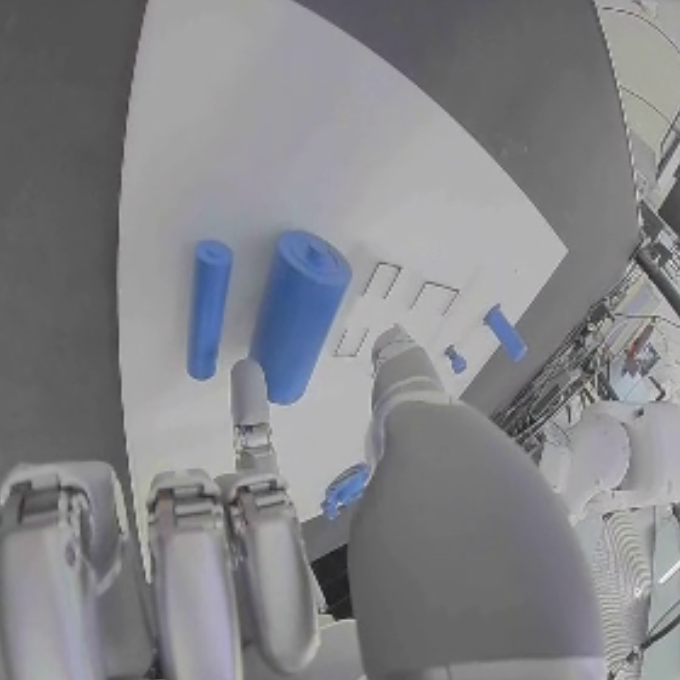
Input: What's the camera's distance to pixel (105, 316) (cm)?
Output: 11.8 cm
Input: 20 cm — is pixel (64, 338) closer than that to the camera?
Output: yes
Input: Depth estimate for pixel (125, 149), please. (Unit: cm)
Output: 9.1 cm
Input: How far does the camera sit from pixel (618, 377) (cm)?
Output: 95.4 cm
